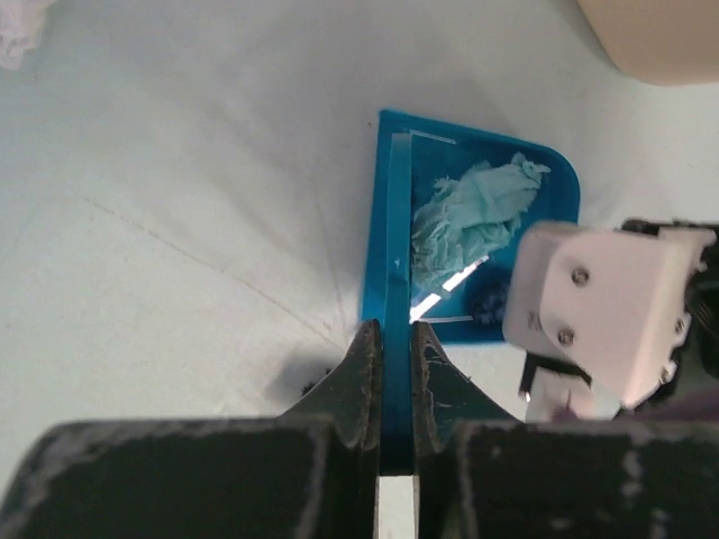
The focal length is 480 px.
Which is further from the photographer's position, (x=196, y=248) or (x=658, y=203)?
(x=658, y=203)

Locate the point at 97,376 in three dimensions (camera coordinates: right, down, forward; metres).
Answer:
(-0.125, 0.051, 0.243)

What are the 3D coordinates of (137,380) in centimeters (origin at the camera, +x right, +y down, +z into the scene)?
(-10.9, 5.5, 24.9)

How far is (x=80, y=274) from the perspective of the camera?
0.232 meters

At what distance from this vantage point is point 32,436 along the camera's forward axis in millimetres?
240

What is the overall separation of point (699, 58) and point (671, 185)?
113 mm

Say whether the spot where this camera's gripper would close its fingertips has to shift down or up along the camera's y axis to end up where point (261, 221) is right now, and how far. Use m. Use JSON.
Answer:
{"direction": "up", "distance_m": 0.042}

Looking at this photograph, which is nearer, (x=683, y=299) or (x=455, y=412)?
(x=455, y=412)

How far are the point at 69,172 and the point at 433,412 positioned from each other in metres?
0.212

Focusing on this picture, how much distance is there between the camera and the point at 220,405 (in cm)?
26.4

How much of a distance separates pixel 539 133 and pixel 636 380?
195mm

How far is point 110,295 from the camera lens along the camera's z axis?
238mm

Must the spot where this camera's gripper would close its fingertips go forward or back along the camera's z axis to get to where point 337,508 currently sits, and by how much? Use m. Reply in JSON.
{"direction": "back", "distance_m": 0.108}

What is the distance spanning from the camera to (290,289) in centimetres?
26.3

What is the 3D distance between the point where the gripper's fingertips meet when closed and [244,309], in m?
0.131

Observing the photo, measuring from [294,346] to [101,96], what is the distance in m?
0.149

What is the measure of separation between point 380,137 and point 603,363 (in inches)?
6.61

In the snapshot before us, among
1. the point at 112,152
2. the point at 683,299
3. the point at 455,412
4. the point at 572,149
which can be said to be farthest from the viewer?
the point at 572,149

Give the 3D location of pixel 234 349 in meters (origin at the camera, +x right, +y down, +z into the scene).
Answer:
(-0.065, 0.042, 0.260)

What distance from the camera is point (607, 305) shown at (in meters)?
0.136

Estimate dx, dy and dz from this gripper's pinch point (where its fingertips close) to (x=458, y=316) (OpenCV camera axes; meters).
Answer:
(0.047, 0.010, 0.140)

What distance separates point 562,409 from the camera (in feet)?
0.467

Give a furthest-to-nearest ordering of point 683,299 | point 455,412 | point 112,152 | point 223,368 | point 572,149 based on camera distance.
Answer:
1. point 572,149
2. point 223,368
3. point 112,152
4. point 683,299
5. point 455,412

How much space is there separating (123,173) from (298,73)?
0.094 meters

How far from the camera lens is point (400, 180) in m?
0.124

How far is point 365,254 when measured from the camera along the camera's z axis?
0.272m
